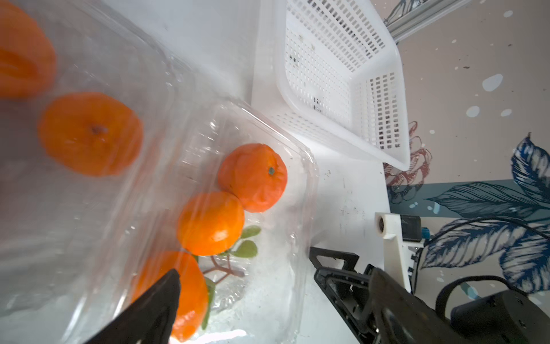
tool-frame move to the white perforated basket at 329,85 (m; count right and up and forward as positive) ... 0.121, 0.049, 0.387
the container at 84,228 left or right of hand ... left
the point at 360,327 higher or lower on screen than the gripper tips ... lower
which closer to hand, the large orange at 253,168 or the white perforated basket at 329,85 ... large orange
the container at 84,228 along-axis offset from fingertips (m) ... 0.056
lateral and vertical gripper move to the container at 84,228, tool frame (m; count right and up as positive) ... -0.153, -0.023
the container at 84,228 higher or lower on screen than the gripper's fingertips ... higher
